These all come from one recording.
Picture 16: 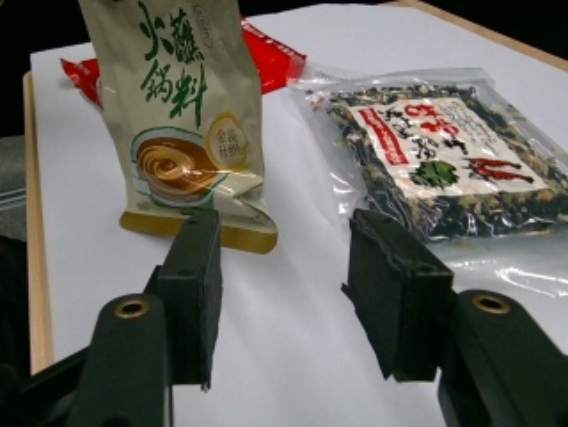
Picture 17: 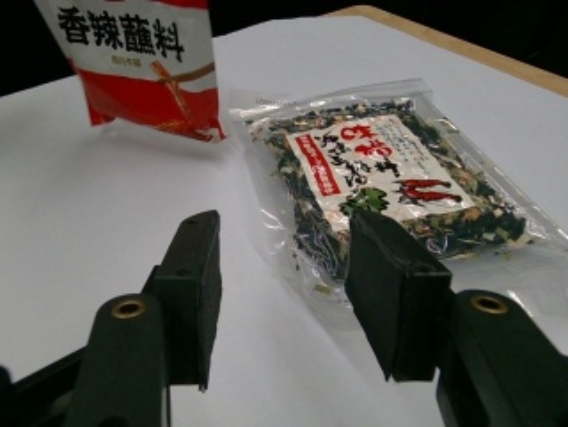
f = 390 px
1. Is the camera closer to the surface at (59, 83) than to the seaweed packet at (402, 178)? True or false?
False.
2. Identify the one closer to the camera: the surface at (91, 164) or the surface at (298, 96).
surface at (91, 164)
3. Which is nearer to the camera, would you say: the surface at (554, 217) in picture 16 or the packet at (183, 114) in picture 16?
packet at (183, 114) in picture 16
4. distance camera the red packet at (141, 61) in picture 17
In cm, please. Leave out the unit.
29
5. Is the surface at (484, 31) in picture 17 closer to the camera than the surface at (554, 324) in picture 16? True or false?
False.
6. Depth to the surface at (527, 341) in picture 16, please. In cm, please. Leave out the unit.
6
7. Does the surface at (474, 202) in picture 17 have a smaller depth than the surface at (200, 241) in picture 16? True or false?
False.
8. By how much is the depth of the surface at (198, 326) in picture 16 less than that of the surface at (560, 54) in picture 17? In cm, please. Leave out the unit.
140
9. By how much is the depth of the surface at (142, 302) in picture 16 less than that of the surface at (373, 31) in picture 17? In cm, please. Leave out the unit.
45
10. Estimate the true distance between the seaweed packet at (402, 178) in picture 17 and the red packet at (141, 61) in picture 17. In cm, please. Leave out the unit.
22
